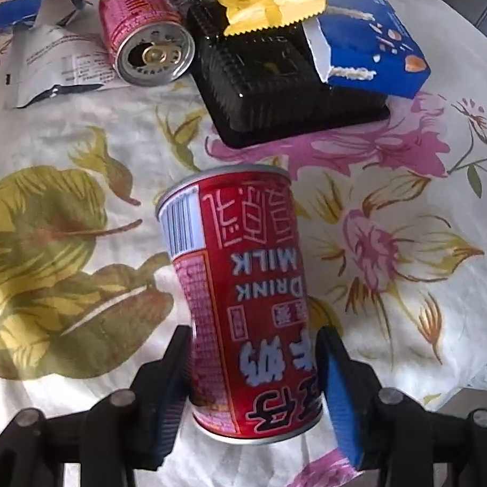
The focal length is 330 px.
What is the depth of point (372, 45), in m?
0.130
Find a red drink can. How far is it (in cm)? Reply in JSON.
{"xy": [148, 40], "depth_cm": 14.9}
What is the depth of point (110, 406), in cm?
7.0
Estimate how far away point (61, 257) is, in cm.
14.1
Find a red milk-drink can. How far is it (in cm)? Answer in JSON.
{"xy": [229, 222], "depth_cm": 9.5}
